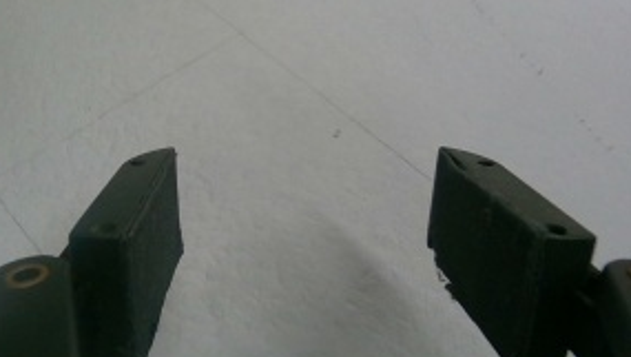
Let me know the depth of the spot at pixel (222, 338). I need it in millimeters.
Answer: about 111 mm
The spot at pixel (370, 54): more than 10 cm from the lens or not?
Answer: yes
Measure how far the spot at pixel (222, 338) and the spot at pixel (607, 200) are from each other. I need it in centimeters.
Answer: about 12.2 cm
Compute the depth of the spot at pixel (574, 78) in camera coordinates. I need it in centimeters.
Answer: about 18.4 cm
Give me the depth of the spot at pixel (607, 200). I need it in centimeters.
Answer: about 15.5 cm
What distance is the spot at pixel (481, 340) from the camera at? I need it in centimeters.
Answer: about 12.3 cm
